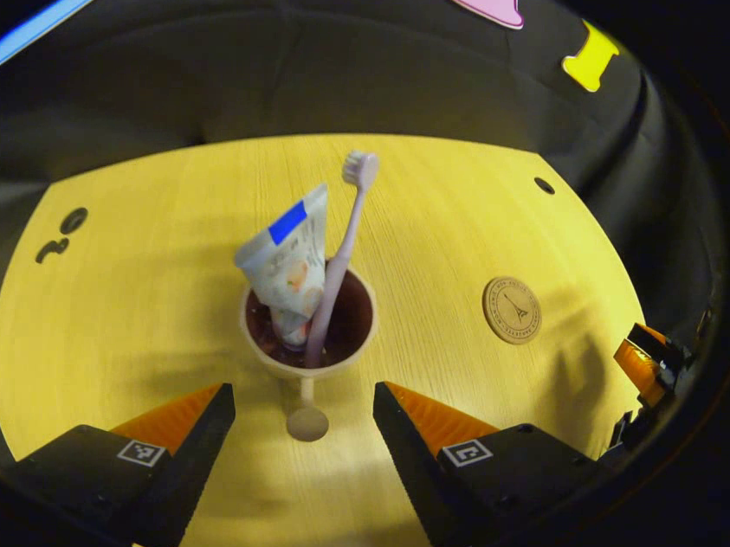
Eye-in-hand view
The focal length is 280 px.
depth to the desktop seen at column 141, row 312	196 millimeters
depth to the toothpaste seen at column 288, row 265	102 millimeters
depth to the coaster seen at column 512, row 310	294 millimeters
depth to the point at column 233, row 189	298 millimeters
depth to the point at column 319, row 402	203 millimeters
